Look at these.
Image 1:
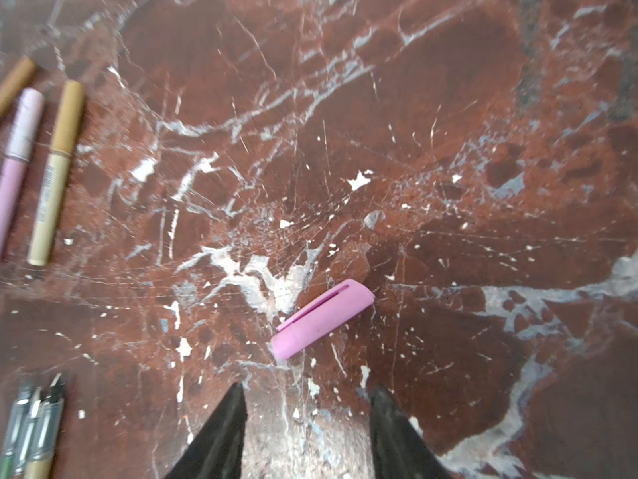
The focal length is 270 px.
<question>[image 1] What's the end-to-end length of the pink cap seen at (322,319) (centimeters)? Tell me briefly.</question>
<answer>About 5.8 centimetres, I think.</answer>
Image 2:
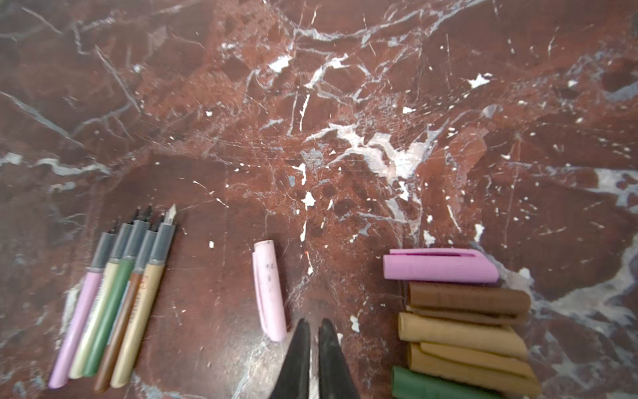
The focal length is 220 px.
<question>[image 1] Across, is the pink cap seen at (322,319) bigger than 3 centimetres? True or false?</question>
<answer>false</answer>
